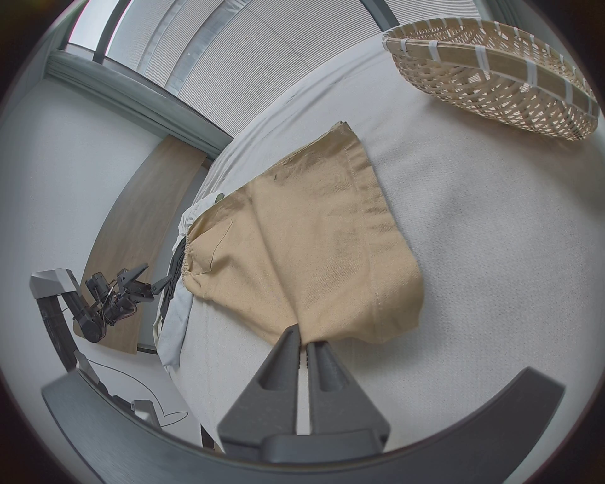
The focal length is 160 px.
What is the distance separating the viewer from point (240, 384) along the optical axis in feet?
0.524

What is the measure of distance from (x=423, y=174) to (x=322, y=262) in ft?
0.366

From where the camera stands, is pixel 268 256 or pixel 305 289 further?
pixel 268 256

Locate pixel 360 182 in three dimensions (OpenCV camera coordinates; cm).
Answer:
(5.4, -5.6, 14.1)

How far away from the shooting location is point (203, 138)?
1027 mm

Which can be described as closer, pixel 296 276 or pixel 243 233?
pixel 296 276

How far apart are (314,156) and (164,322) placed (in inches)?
24.14

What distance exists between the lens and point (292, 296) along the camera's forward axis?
0.419 ft

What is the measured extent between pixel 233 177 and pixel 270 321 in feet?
1.658

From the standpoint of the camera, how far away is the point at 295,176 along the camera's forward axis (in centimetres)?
21.0

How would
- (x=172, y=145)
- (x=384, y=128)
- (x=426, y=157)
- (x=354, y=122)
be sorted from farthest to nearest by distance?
(x=172, y=145)
(x=354, y=122)
(x=384, y=128)
(x=426, y=157)

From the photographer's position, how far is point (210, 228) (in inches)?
13.02

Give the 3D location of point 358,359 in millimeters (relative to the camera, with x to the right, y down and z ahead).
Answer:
(40, 83, 97)

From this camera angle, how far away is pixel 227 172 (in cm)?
58.5

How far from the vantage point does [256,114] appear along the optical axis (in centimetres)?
100.0

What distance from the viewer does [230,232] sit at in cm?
26.4

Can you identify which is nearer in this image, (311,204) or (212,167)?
(311,204)

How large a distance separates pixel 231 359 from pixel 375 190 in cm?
27.1

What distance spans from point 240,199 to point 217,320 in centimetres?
22.1

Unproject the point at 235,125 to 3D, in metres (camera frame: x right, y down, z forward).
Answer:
(-0.523, -0.921, 1.066)

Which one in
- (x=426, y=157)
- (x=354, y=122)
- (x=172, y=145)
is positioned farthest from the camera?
(x=172, y=145)

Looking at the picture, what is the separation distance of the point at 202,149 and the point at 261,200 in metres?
1.366

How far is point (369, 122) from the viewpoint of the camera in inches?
6.94
